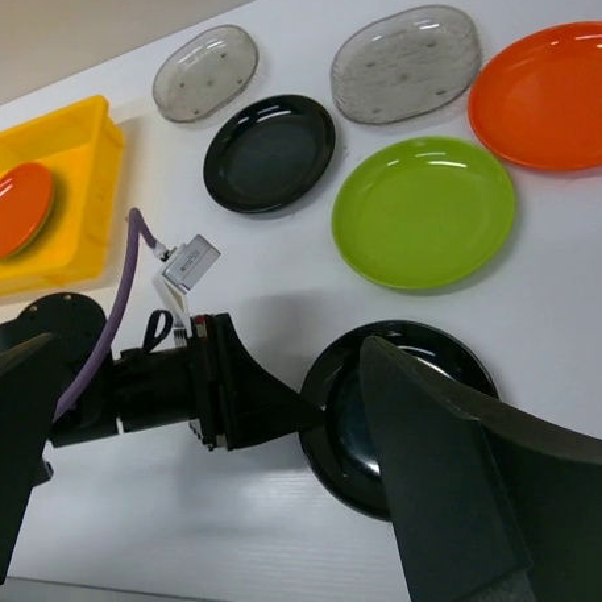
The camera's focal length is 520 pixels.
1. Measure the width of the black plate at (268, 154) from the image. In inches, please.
5.8 inches wide.
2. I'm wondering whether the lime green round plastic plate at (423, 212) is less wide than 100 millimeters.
no
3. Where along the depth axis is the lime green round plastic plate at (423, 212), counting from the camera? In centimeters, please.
Maybe 45.9 centimeters.
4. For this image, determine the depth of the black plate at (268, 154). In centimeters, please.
That's 56.2 centimeters.
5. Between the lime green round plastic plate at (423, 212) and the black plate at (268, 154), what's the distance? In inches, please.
7.2 inches
